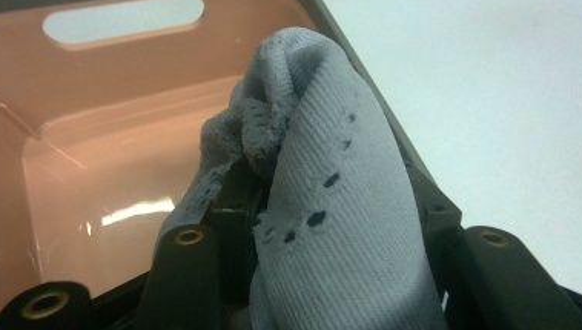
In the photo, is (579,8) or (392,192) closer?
(392,192)

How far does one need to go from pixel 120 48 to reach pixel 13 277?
0.13m

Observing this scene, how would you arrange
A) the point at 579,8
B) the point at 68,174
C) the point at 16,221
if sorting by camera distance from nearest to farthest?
the point at 16,221
the point at 68,174
the point at 579,8

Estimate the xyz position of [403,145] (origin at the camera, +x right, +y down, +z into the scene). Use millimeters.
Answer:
(49, -9, 145)

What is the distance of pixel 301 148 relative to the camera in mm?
74

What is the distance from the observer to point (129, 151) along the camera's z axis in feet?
0.72

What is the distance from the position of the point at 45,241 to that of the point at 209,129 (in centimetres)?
14.9

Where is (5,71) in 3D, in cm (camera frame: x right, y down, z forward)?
(-15.2, -5.0, 17.7)

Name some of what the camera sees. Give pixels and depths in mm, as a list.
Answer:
- cloth (341, 218): 68 mm

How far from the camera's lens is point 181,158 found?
0.729 feet

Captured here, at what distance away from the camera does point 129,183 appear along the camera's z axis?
0.21 meters

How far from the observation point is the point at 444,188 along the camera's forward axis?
9.69 inches

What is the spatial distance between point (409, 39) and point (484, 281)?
11.53 inches

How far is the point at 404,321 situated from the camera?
0.206ft

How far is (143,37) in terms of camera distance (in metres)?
0.20

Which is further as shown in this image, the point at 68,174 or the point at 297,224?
the point at 68,174

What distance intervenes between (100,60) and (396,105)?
8.40 inches

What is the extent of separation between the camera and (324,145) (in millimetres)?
73
